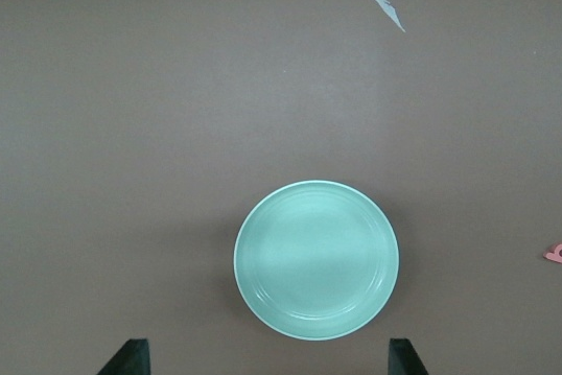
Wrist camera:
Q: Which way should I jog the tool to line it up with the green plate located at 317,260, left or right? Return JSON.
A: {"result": "right"}
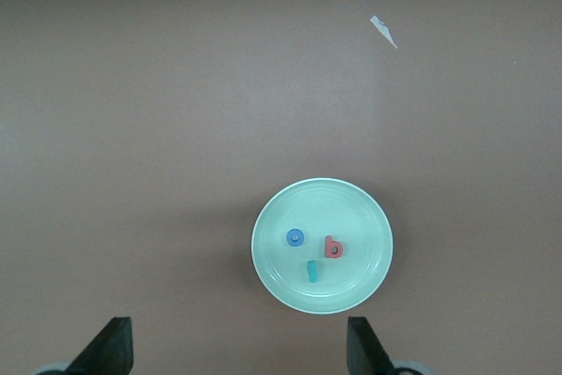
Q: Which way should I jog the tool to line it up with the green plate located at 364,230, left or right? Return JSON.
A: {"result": "right"}
